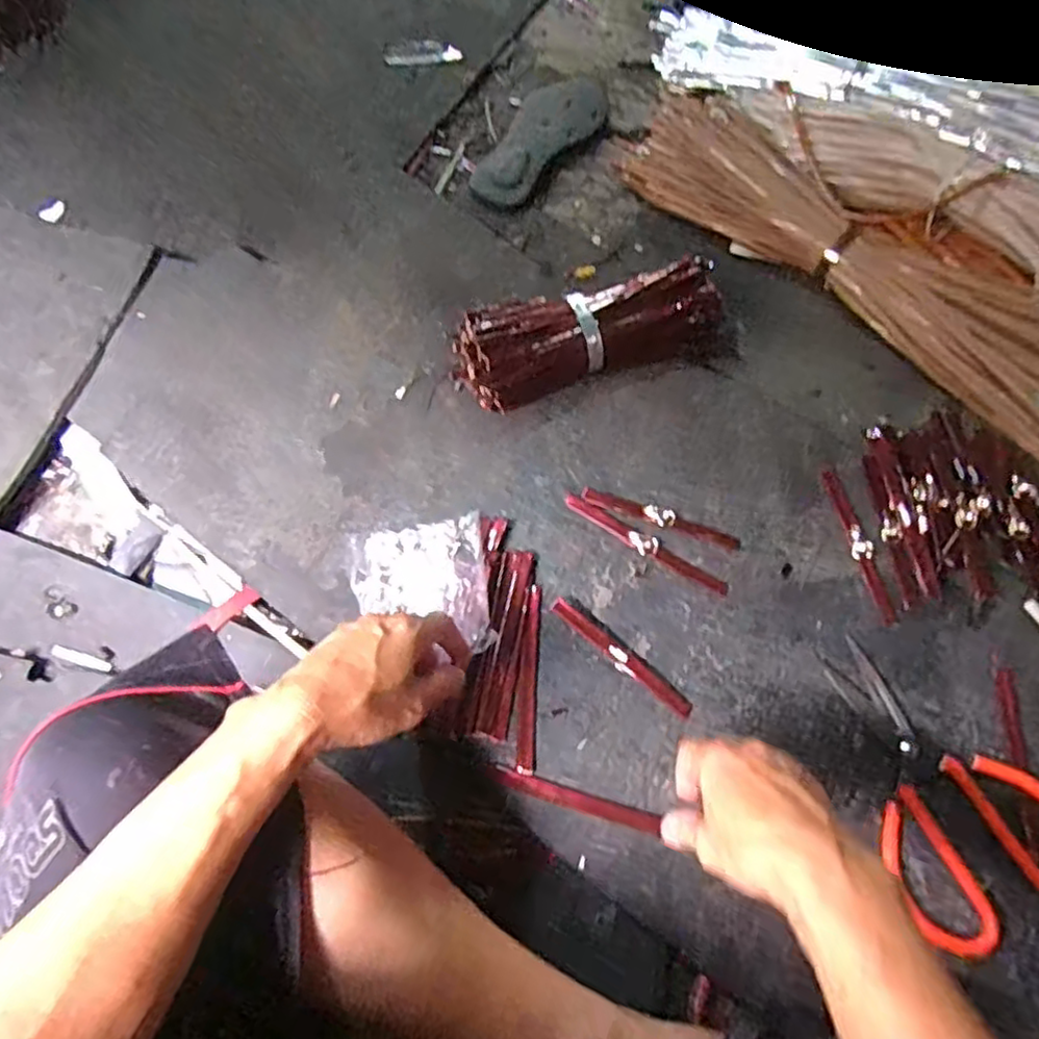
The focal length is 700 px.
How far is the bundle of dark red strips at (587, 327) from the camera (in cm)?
66.6
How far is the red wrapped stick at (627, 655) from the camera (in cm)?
57.3
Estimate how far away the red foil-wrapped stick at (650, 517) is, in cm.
61.8
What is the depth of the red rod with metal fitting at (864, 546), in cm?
60.0
